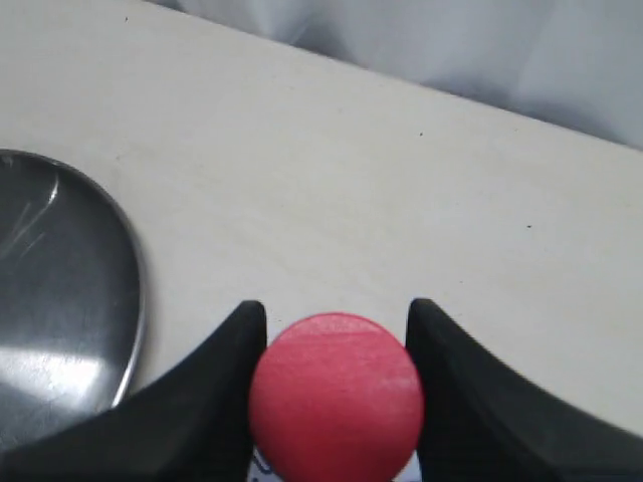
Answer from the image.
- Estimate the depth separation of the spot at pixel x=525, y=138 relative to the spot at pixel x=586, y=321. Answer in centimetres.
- 6.1 cm
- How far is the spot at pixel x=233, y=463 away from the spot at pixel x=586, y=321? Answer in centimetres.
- 26.3 cm
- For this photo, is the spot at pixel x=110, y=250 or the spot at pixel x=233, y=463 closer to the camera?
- The spot at pixel x=233, y=463
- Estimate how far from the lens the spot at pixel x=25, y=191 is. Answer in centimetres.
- 32.5 cm
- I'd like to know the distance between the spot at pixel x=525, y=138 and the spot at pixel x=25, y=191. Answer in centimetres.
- 33.8 cm
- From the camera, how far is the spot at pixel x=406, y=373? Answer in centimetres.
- 9.2 cm
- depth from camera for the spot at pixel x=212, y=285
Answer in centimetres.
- 30.2 cm
